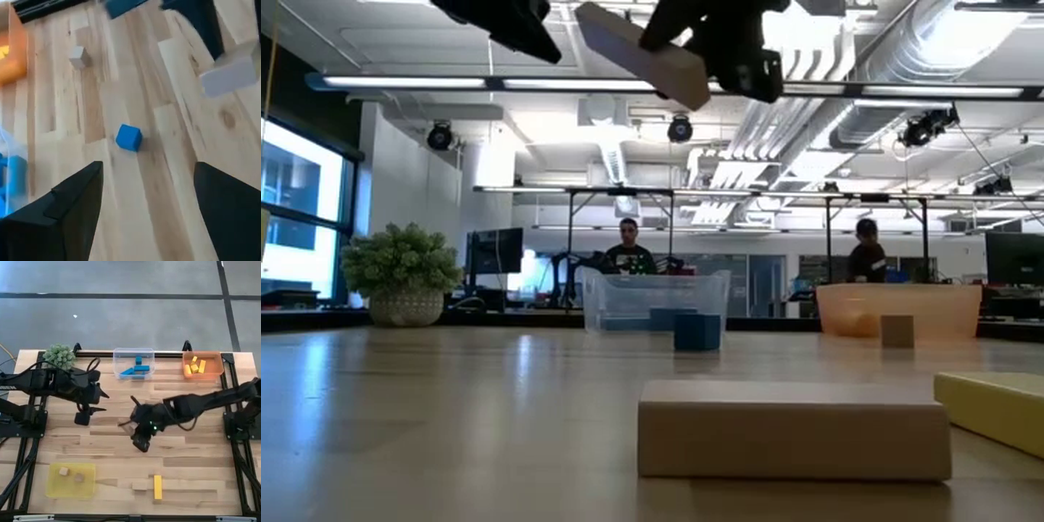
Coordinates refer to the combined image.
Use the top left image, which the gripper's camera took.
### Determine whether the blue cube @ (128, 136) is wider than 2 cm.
Yes

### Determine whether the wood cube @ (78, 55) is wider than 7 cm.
No

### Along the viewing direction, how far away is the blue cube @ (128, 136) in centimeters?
Approximately 36.1 cm

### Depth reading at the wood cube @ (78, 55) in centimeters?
Approximately 45.7 cm

